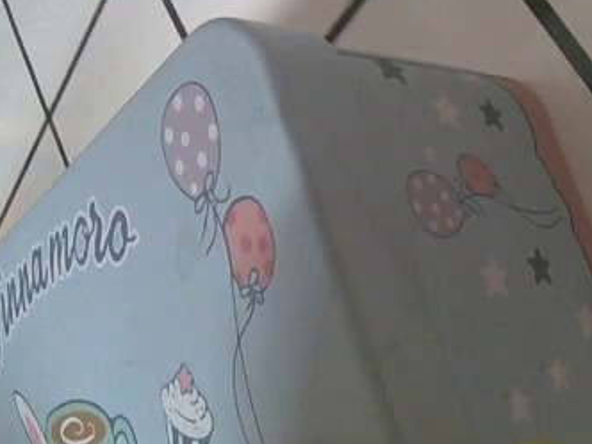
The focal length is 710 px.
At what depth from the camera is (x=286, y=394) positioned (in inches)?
3.65

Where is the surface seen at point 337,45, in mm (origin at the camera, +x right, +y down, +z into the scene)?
(11, -47, 188)

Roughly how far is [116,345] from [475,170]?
0.068 metres

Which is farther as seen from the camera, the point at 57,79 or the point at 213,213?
the point at 57,79

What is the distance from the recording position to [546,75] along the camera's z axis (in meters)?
0.141

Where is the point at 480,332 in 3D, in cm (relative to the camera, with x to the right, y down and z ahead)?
(2.5, 1.5, 9.5)

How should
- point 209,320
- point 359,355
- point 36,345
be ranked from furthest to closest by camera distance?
point 36,345 > point 209,320 > point 359,355

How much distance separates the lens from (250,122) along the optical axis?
94 millimetres

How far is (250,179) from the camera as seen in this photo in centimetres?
9.5

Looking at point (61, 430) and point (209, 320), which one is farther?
point (61, 430)

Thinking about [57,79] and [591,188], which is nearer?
[591,188]

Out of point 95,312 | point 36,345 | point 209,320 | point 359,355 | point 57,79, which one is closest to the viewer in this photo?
point 359,355

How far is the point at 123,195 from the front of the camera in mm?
121

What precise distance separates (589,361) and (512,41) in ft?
0.234

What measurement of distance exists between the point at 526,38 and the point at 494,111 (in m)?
0.029

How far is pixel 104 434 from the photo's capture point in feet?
0.438

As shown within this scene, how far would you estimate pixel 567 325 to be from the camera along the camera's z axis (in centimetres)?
11.1

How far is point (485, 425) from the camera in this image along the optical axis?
8.7 centimetres

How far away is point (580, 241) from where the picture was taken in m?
0.127

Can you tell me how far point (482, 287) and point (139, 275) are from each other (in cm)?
5.5

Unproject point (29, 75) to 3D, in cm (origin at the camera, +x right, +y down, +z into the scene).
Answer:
(-11.9, -6.6, 33.8)

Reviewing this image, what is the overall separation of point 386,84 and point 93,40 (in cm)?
21.2

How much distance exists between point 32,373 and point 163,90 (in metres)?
0.078
